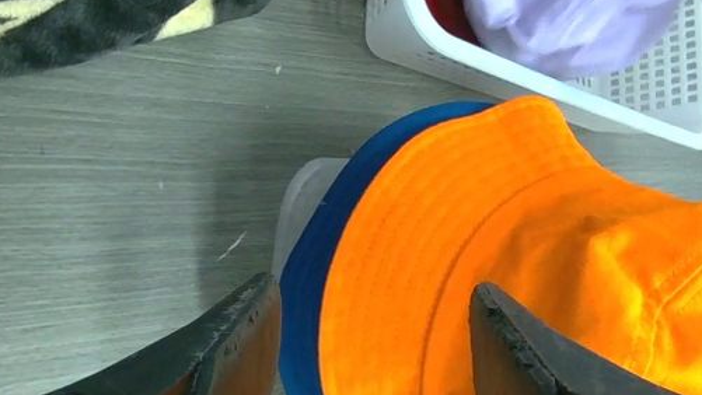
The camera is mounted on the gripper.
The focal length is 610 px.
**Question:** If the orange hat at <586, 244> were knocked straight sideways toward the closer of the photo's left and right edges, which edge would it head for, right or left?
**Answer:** right

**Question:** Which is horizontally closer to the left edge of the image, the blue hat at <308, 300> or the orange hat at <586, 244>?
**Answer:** the blue hat

